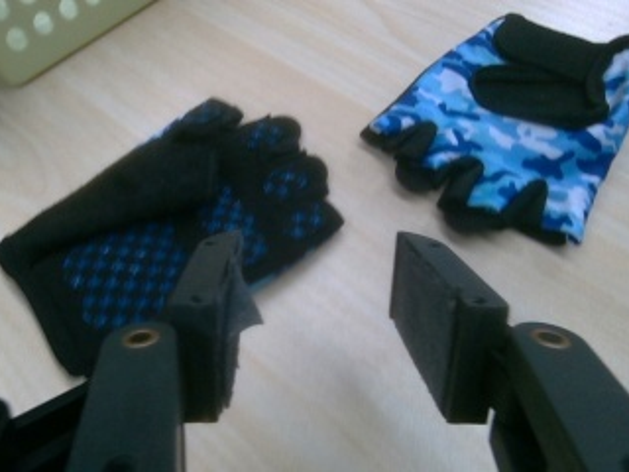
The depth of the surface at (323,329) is 0.148 meters.
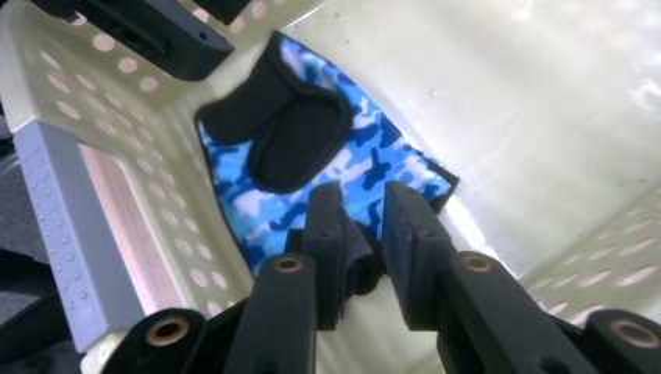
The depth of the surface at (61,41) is 0.147 meters.
